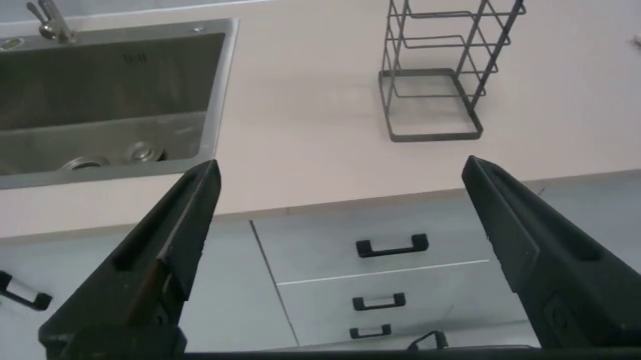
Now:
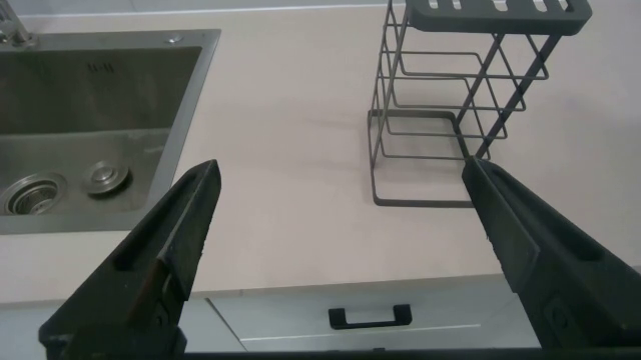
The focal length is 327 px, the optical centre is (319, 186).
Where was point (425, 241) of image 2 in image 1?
[436, 164]
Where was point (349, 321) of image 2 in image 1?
[374, 249]
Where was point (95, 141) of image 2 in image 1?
[129, 126]
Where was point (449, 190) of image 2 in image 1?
[455, 126]
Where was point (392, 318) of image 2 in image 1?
[410, 245]
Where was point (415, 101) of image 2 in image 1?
[418, 64]
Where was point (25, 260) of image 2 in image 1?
[109, 197]
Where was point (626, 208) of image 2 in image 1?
[603, 133]
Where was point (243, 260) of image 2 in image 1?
[289, 185]
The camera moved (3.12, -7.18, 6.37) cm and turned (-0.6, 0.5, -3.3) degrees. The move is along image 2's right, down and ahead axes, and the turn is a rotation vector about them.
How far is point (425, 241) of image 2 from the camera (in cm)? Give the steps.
Same point in image 1: (436, 164)
Lens distortion: small
Without the rotation = (436, 164) rotated by (0.6, -0.5, 3.3) degrees = (434, 167)
Shift in y = 167 - 241 = -74 px
Pixels from centre = 167 - 186 = -19 px
Depth = (focal length * move down - pixels from centre * move ahead) / shift = (327 * (-7.18) - (-19) * 6.37) / (-74) = (-2347.86 - (-121.03)) / (-74) = -2226.83 / (-74) = 30.1 cm
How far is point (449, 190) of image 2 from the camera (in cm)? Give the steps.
Same point in image 1: (455, 126)
Lens distortion: small
Without the rotation = (455, 126) rotated by (0.6, -0.5, 3.3) degrees = (455, 131)
Shift in y = 131 - 190 = -59 px
Pixels from centre = 131 - 186 = -55 px
Depth = (focal length * move down - pixels from centre * move ahead) / shift = (327 * (-7.18) - (-55) * 6.37) / (-59) = (-2347.86 - (-350.35)) / (-59) = -1997.51 / (-59) = 33.9 cm
